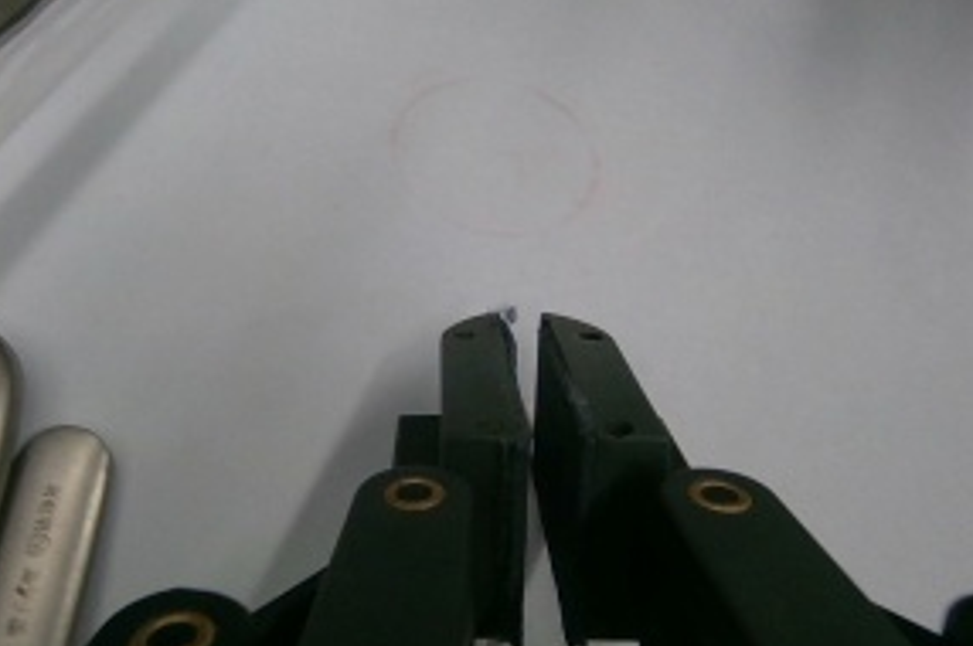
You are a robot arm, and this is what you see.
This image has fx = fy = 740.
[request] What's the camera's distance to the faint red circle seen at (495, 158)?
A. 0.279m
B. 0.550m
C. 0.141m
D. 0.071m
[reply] C.
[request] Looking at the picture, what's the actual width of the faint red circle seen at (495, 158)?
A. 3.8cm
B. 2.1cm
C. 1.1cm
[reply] A.
